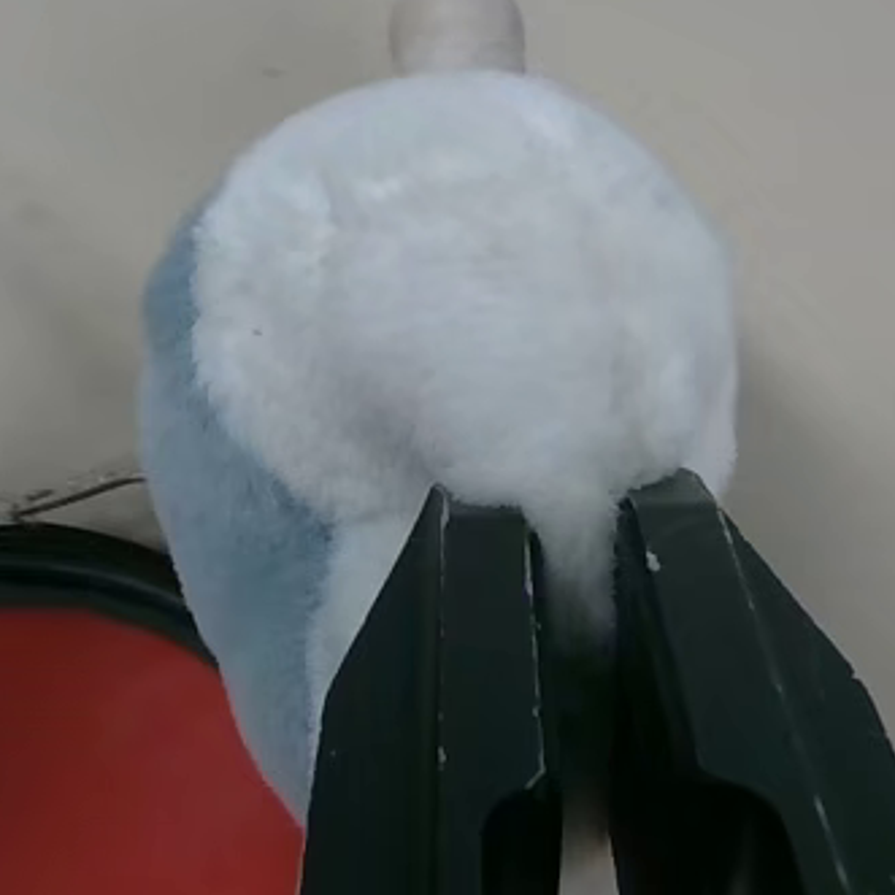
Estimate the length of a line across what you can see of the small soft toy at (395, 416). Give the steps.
True span ≈ 6.3 cm
Opposite edges: (188, 602), (668, 173)
Span in pixels = √((668 − 188)² + (602 − 173)²) = 644 px
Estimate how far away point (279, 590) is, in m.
0.10
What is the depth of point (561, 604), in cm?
8.1
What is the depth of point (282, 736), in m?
0.10
